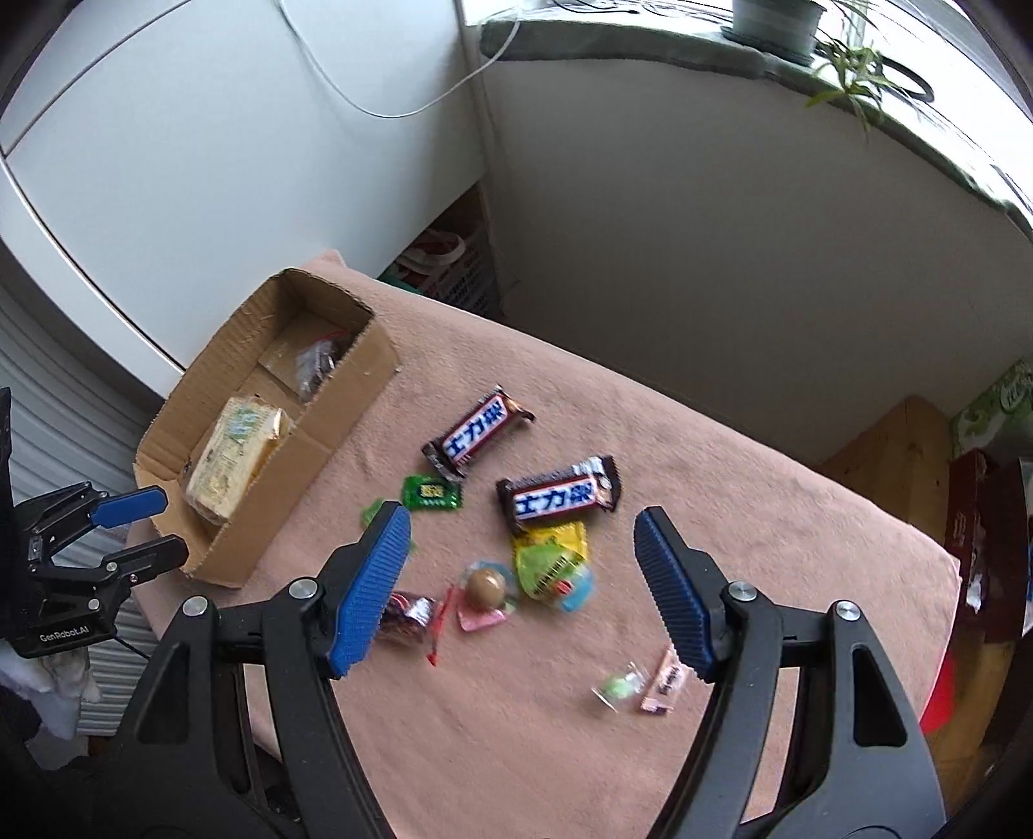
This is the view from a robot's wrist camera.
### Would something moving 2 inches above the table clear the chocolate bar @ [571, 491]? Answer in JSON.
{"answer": true}

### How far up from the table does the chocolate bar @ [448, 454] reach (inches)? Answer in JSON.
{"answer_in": 0.8}

